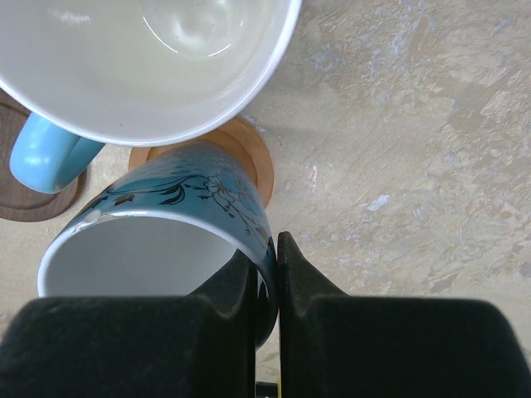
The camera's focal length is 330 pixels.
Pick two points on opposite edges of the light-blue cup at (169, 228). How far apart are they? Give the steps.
Physical span ≈ 6.7 cm
Endpoints: (81, 210), (273, 251)
Span in pixels = √((273 − 81)² + (251 − 210)²) = 196 px
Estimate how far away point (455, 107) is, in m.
0.193
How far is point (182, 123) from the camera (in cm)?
9.0
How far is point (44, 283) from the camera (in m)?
0.110
